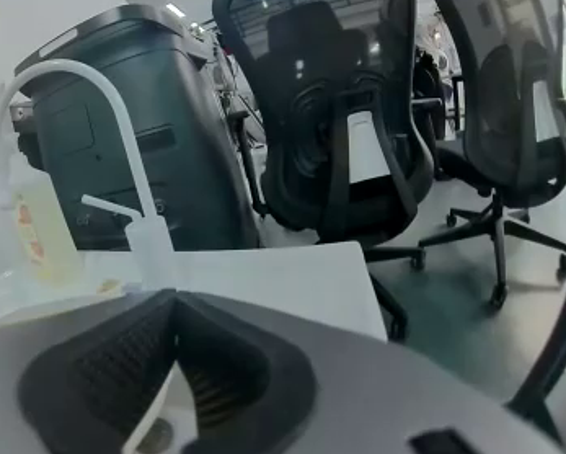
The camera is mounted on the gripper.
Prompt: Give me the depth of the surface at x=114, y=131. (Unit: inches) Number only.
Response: 17.4

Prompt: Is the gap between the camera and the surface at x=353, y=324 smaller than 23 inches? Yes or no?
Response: yes

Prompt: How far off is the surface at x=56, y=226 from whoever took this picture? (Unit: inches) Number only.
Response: 12.7

